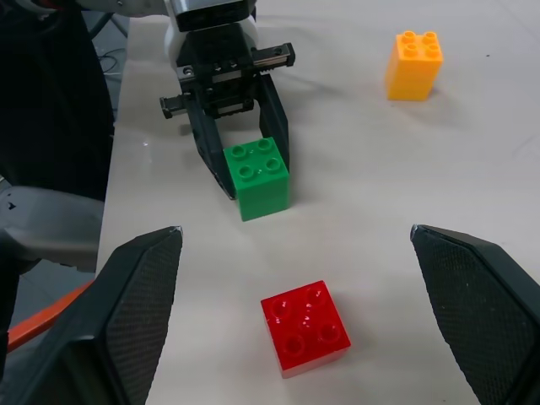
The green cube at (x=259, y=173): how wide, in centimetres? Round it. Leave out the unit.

3

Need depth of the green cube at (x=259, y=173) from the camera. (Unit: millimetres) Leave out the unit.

179

